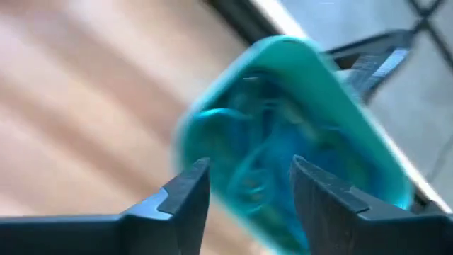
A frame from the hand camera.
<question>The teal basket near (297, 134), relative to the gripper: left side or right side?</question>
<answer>Right.</answer>
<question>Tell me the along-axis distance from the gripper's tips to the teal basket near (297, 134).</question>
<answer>About 59 millimeters.</answer>
